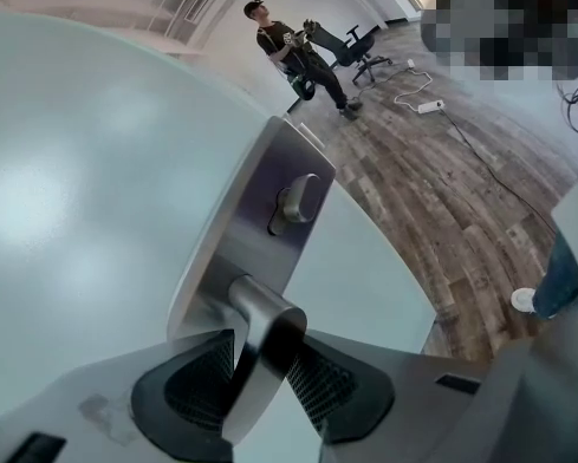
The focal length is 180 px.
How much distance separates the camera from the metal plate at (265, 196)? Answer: Around 114 millimeters
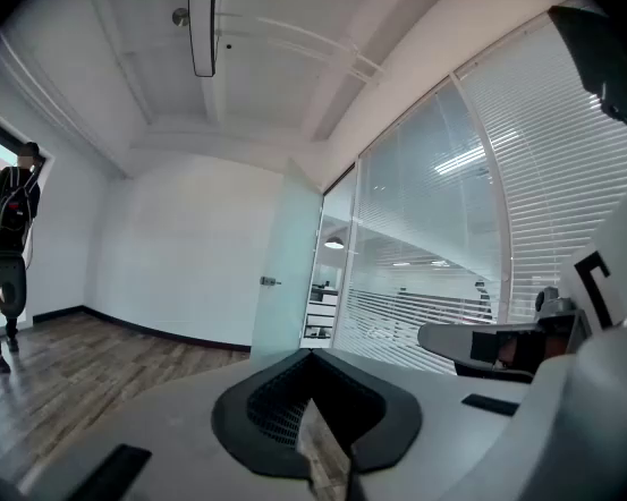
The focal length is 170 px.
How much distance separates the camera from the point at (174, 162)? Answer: Around 1843 millimeters
